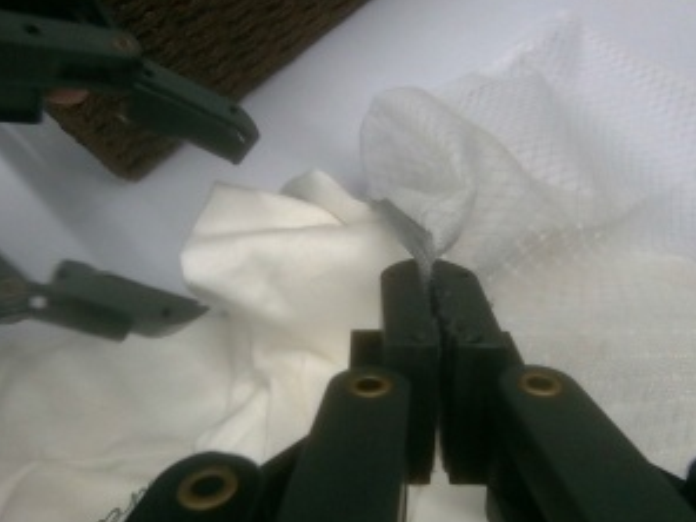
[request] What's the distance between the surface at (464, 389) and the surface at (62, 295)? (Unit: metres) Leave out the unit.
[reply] 0.120
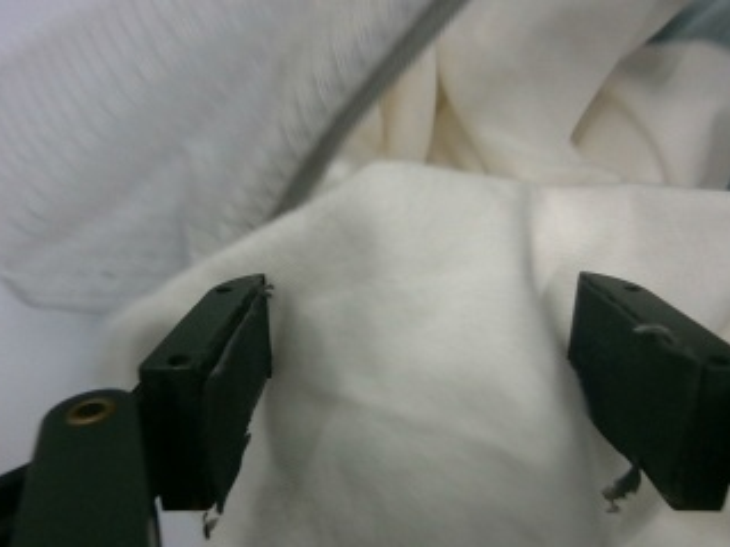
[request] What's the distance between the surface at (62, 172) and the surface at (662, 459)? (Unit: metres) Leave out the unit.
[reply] 0.262
